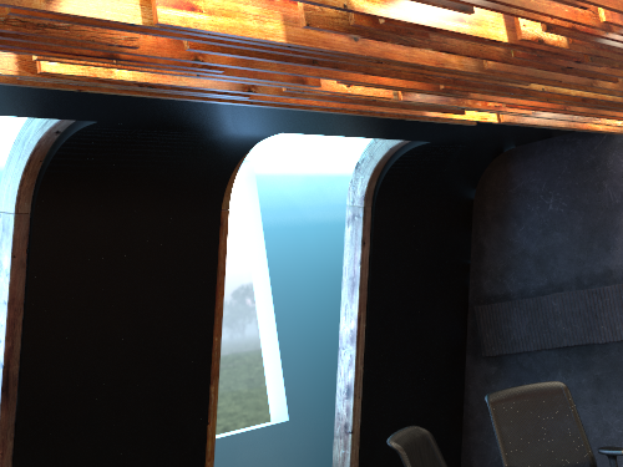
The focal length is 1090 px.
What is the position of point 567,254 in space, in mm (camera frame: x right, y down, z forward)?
(2204, 173, 9520)

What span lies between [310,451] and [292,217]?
6.58 ft

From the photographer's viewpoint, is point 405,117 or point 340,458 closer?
point 405,117

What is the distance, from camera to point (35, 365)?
21.4 feet

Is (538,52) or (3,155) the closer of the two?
(538,52)

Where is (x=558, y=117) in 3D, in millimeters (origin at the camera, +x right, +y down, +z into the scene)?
(1733, -808, 7607)

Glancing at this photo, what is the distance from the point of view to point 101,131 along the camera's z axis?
245 inches

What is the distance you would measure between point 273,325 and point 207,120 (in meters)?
3.53

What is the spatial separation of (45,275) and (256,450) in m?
3.26

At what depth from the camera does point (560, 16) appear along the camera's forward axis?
15.4 feet

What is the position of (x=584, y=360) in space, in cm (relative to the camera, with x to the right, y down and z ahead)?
(231, 105, 947)

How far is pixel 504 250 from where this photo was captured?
391 inches

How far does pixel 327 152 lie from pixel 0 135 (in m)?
3.66

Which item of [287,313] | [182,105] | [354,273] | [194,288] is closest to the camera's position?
[182,105]

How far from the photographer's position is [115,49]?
4.17 m

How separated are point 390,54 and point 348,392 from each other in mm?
4512

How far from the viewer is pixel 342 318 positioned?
29.6ft

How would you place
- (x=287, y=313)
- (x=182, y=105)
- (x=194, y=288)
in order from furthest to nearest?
(x=287, y=313) > (x=194, y=288) > (x=182, y=105)

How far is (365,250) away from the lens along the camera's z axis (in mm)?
8918

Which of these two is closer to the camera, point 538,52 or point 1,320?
point 538,52

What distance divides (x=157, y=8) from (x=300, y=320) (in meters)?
6.18

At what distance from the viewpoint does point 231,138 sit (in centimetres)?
706

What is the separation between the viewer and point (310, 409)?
976cm
